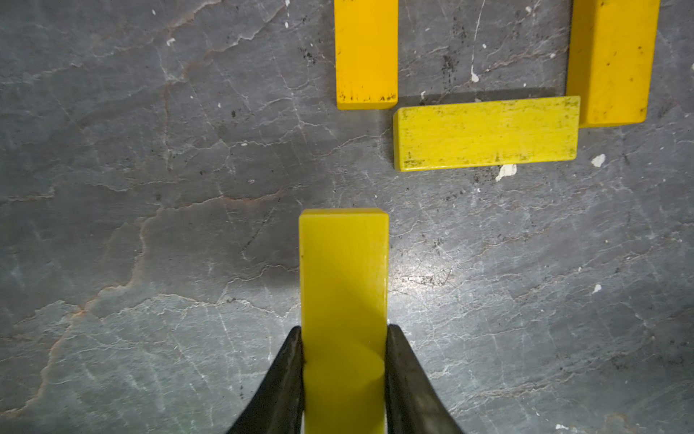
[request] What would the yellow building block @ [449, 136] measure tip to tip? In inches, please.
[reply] 3.6 in
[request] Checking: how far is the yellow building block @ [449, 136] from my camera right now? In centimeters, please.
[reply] 11.9 cm
